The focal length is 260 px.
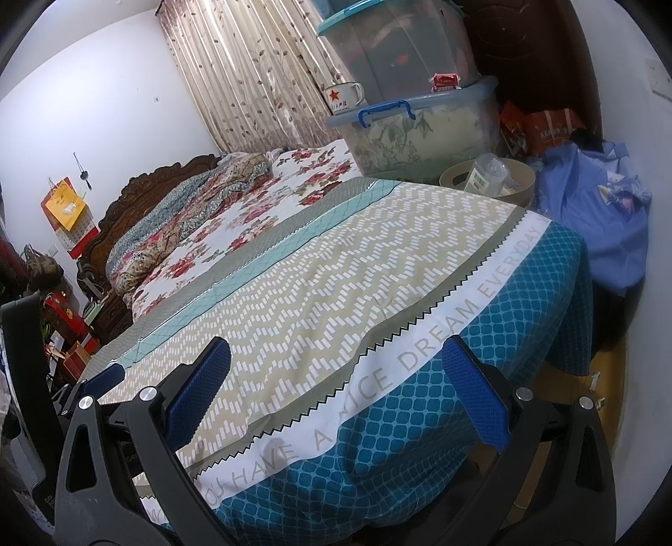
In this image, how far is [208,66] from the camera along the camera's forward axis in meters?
1.562

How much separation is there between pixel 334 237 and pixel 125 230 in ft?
7.614

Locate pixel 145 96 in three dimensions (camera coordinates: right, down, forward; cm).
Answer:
(-189.1, -172.9, 161.7)

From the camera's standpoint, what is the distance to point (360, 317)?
0.283 meters

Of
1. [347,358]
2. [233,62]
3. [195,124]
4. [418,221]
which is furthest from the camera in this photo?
[195,124]

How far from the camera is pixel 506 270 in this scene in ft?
0.805

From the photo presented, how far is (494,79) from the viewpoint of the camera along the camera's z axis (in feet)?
1.951

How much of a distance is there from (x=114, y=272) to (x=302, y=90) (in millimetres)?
1763

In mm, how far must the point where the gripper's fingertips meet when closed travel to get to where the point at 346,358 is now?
129

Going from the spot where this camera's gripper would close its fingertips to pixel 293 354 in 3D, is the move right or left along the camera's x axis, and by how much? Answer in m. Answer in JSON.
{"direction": "left", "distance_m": 0.046}

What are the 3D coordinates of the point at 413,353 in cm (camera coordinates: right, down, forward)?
(7.2, 7.7, 22.3)

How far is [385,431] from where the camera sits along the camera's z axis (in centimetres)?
17.3

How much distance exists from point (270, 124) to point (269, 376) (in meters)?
1.928

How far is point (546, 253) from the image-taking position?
0.235 metres

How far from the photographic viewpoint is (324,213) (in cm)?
57.7

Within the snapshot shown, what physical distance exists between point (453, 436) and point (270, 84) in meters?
1.984

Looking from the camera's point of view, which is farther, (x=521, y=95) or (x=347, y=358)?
(x=521, y=95)

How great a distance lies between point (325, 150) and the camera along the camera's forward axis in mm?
1430

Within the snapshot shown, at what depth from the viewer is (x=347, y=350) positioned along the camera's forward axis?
0.254 meters

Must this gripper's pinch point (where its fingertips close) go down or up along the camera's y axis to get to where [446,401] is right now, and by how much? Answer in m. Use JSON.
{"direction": "down", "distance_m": 0.068}

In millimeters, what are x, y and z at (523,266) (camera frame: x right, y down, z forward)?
(212, -4, 238)

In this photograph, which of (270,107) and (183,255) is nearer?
(183,255)

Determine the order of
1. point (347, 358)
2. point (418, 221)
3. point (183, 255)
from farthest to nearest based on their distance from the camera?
point (183, 255) > point (418, 221) > point (347, 358)

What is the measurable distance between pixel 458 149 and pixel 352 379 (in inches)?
23.01

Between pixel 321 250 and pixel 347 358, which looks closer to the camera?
pixel 347 358

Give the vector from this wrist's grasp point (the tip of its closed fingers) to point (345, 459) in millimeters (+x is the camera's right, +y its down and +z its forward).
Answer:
(7, 109, 32)

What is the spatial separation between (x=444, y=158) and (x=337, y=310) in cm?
50.6
